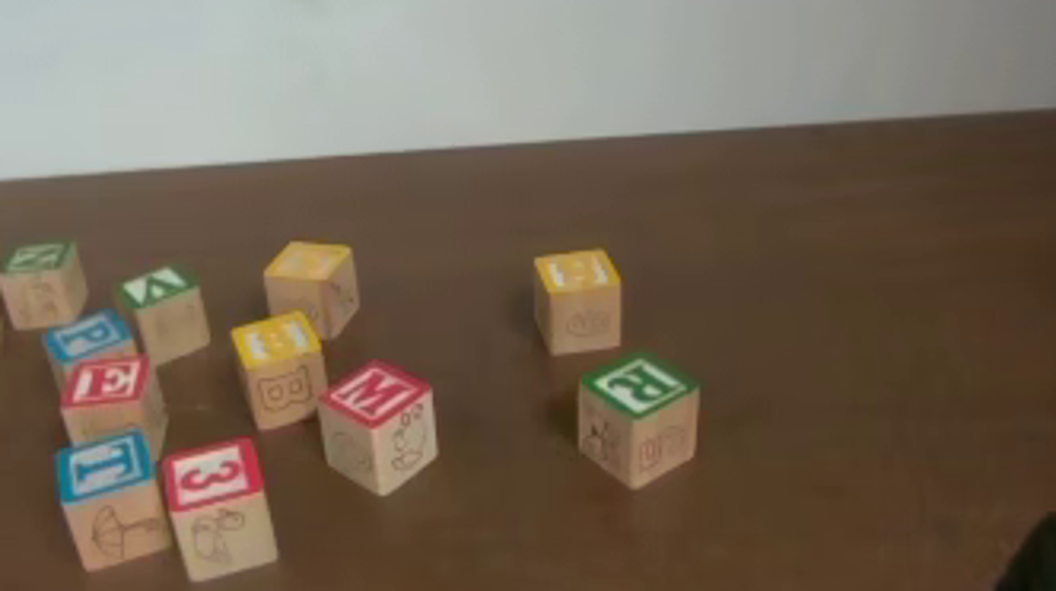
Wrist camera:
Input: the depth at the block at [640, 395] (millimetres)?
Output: 348mm
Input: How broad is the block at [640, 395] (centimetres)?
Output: 3.8cm
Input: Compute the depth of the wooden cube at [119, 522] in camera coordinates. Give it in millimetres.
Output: 338mm
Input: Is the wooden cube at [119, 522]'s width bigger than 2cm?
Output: Yep
